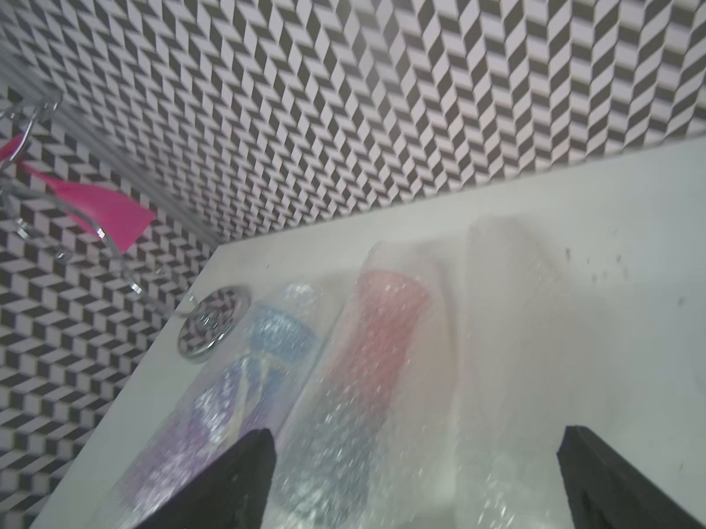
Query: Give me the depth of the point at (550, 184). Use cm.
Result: 41.2 centimetres.
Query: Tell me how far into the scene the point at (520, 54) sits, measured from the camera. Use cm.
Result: 37.1 centimetres.
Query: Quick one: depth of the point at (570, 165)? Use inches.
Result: 17.1 inches.
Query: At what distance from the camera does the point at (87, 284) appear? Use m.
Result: 0.642 metres.
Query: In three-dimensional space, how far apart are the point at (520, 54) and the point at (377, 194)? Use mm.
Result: 307 millimetres.
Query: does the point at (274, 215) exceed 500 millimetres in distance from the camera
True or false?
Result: True.
